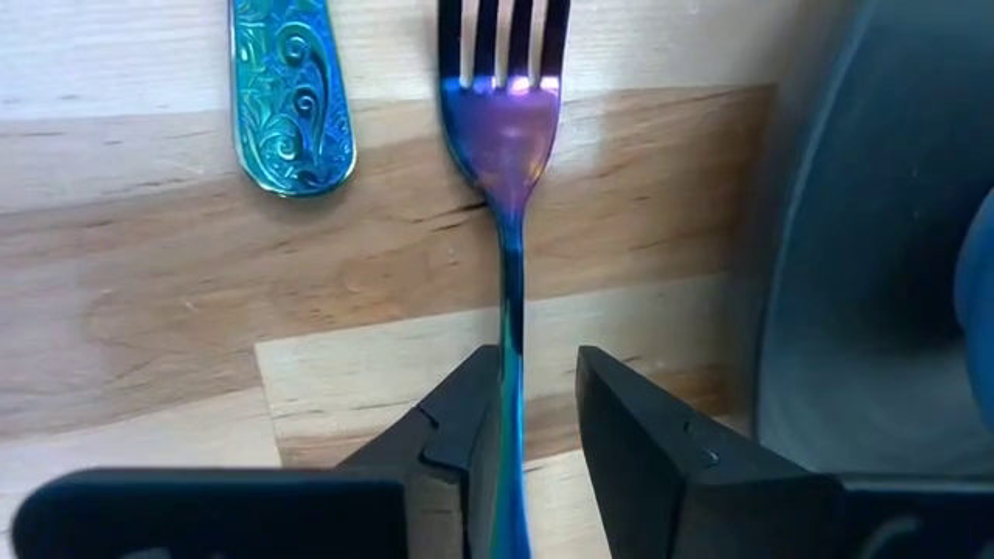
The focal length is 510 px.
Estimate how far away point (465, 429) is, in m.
0.069
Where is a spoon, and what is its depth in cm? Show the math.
Position in the image: (288, 93)
Edges: (231, 101), (346, 93)
Size in pixels = sqrt((346 - 231)**2 + (101 - 93)**2) = 115 px
True size ~ 1.9 cm
Depth = focal length * true size / size in pixels = 510 * 1.9 / 115 = 8.4 cm
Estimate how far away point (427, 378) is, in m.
0.113
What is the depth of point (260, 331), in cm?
9.9
